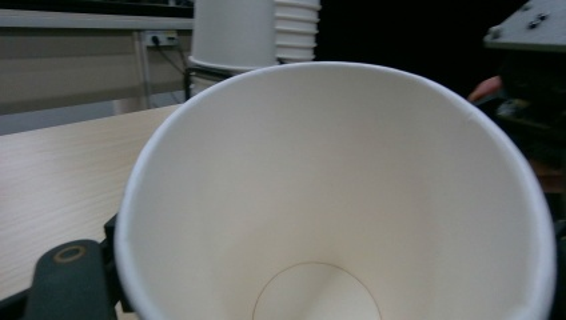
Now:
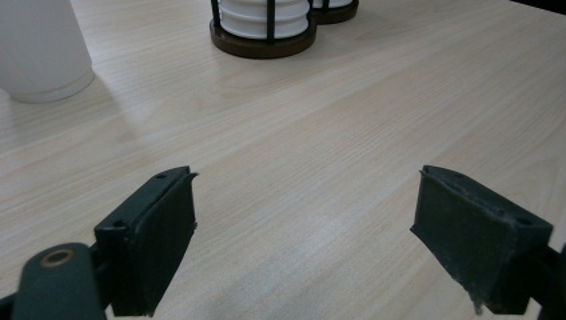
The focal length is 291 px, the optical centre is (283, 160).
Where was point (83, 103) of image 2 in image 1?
hidden
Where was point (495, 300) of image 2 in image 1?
on the gripper
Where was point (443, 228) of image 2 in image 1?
on the gripper
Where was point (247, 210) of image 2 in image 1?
out of view
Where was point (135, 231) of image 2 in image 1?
on the gripper
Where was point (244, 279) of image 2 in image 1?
out of view
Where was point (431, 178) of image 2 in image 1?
on the gripper
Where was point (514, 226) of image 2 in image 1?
on the gripper
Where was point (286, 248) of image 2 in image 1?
out of view
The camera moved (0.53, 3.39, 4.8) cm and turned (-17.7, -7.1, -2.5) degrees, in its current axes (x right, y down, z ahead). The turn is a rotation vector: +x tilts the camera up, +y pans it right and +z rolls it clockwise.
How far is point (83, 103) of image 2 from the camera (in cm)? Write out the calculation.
In image 1: hidden, so can't triangulate
Depth ≈ 21.0 cm
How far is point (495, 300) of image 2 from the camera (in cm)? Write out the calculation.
In image 1: it moves with the camera, so can't triangulate
Depth ≈ 6.6 cm
